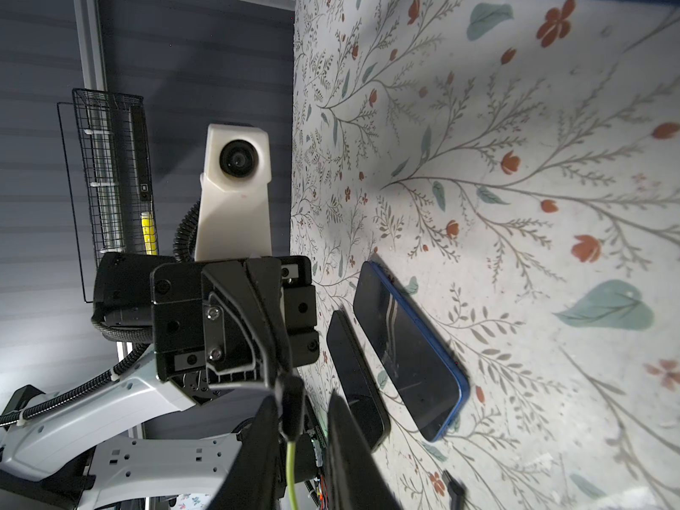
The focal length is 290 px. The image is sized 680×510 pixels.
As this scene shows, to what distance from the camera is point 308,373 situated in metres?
0.55

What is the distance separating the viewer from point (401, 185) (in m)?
0.26

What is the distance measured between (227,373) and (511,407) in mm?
159

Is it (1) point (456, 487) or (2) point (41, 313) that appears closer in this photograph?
(1) point (456, 487)

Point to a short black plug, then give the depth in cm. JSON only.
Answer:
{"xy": [293, 408], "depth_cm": 8.9}

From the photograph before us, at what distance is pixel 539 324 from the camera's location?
0.16 meters

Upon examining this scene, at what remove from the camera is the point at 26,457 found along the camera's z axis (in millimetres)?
236

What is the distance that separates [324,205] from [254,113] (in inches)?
12.85

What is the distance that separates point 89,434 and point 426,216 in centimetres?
35.9

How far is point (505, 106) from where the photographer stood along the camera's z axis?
0.558ft

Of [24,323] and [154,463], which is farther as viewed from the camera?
[24,323]

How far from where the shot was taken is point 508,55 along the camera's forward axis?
16.7cm

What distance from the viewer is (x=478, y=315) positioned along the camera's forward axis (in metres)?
0.19

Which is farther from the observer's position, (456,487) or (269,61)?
(269,61)

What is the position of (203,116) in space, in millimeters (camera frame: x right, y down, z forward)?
(-292, -273, 570)

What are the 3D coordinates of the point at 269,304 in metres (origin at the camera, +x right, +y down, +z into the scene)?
(-0.032, 0.020, 0.126)

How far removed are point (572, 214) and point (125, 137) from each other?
0.65 metres

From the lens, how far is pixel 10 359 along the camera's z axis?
1.688 ft
